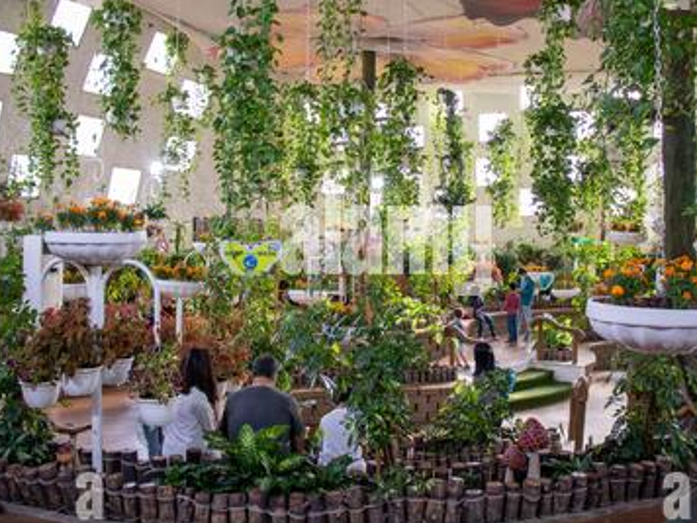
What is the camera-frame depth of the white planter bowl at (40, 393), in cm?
453.5
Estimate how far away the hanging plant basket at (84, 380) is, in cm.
458.6
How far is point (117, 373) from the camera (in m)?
5.184
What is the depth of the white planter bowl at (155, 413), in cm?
489.5
